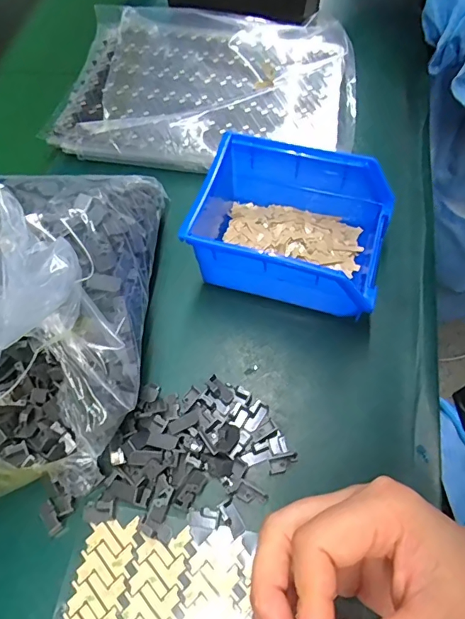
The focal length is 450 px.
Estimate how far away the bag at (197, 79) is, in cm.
46.0
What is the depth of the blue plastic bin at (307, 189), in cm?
34.6
